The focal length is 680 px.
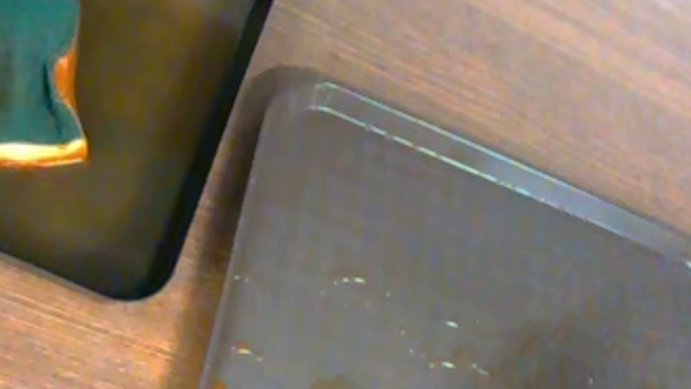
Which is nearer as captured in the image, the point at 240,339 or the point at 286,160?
the point at 240,339

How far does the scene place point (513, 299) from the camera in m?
0.48

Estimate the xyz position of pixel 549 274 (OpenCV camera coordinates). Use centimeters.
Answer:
(14.2, 5.7, 50.7)

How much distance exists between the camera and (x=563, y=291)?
50.8 centimetres

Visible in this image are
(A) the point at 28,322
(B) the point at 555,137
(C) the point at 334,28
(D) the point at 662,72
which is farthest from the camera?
(D) the point at 662,72

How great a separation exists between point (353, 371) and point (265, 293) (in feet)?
0.23

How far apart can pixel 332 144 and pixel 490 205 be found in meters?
0.13

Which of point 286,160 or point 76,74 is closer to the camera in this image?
point 76,74

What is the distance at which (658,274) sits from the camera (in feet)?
1.84

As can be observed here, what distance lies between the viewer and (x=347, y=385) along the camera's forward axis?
0.40 m

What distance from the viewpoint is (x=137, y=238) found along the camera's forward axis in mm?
368

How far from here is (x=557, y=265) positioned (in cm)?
51.4

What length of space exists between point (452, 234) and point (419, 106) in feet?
0.32

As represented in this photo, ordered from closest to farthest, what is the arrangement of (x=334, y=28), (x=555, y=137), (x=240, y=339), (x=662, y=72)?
(x=240, y=339), (x=334, y=28), (x=555, y=137), (x=662, y=72)

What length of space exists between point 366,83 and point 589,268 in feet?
0.70

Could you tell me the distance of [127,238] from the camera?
1.198 feet

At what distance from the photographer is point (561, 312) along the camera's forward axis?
0.50m

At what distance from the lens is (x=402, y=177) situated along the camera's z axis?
18.64 inches

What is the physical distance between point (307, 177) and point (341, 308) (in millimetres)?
85

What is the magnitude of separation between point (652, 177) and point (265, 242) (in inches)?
14.04

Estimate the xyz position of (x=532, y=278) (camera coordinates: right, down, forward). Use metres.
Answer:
(0.128, 0.059, 0.498)

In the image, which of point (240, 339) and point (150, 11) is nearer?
point (240, 339)

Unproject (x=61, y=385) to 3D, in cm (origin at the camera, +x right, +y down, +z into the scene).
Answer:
(-14.3, 9.6, 32.4)
